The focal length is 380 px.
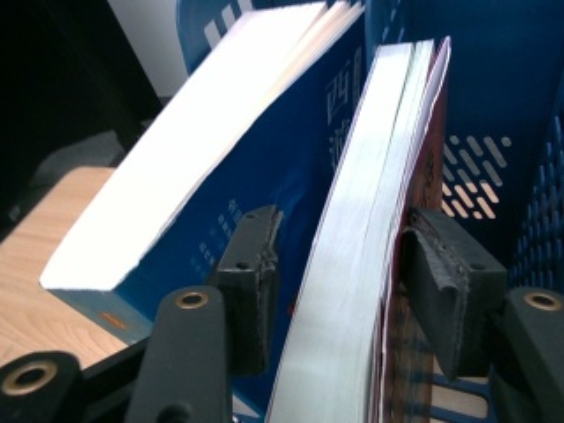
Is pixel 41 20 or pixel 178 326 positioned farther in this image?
pixel 41 20

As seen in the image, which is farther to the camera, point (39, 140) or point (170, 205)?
point (39, 140)

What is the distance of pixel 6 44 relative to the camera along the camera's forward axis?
1.374 meters

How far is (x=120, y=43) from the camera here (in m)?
1.402

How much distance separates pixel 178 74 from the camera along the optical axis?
1701mm

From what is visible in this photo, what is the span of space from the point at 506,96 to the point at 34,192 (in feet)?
5.918

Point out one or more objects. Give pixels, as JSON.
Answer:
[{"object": "red-covered book", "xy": [369, 265]}]

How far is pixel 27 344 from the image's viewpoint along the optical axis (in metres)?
0.418

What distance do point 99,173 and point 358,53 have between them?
1.712 ft

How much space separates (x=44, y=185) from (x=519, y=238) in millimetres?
1779

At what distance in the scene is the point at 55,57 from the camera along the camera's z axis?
1491 millimetres

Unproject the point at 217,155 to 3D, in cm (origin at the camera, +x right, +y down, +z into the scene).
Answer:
(-2.0, -1.8, 12.5)

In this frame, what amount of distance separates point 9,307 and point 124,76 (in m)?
1.226

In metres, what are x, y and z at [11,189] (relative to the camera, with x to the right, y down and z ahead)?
(-1.033, -0.085, 1.535)

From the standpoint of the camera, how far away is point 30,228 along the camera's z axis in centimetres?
55.6

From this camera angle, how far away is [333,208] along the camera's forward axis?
9.4 cm

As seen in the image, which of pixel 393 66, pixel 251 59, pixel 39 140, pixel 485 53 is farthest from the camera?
pixel 39 140

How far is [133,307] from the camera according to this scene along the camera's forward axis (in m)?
0.104
